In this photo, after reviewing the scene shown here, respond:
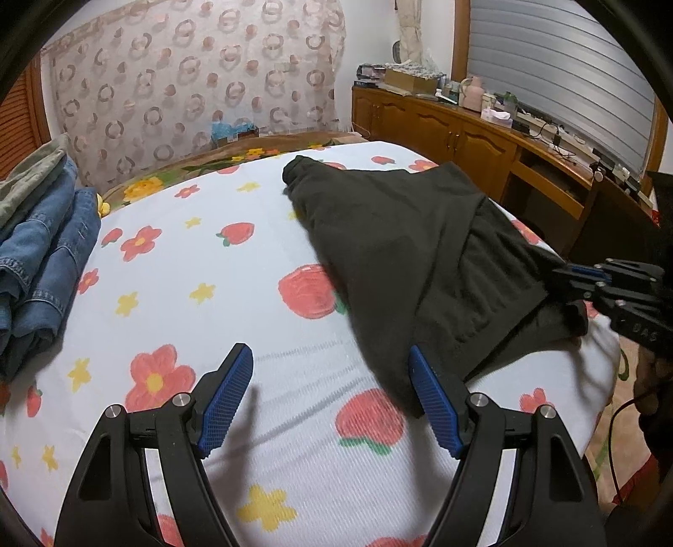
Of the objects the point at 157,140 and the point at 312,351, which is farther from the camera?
the point at 157,140

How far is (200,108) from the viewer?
1.349 m

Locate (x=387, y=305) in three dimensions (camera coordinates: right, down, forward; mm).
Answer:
(32, 12, 139)

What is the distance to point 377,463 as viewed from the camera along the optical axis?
0.100m

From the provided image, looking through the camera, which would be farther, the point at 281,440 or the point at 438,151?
the point at 438,151

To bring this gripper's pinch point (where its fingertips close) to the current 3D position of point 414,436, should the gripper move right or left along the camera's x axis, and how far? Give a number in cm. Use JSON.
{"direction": "right", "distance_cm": 4.2}

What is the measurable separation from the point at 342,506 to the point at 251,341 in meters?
0.103

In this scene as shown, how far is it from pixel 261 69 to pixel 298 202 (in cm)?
187.6

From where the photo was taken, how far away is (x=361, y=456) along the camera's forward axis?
0.336 ft

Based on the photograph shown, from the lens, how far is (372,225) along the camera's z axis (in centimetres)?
17.9

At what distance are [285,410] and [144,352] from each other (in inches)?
3.99

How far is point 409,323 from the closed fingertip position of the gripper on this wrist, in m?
0.045

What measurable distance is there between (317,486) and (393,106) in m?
1.891

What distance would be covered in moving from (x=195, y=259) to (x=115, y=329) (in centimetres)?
8.9

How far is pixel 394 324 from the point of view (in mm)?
132

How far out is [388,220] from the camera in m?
0.189

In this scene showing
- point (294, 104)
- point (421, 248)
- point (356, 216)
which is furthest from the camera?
point (294, 104)

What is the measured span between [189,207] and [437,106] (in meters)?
1.461

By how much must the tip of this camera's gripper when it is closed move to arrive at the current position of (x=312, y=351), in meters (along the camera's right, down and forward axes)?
(-0.009, 0.003, 0.012)

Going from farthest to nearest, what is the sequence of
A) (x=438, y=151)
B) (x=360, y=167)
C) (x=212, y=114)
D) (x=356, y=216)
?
(x=212, y=114) > (x=438, y=151) > (x=360, y=167) > (x=356, y=216)

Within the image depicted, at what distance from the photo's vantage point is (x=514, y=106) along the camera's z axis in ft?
3.011

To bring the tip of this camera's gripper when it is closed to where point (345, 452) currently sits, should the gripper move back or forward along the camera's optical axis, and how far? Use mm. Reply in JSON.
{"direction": "back", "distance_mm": 26}

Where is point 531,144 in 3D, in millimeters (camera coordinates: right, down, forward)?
(894, -619, 765)

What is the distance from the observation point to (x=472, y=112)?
1084 millimetres

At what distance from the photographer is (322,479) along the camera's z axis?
3.72 inches

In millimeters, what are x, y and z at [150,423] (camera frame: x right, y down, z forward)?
(-60, 46, 62)

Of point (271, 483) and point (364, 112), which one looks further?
point (364, 112)
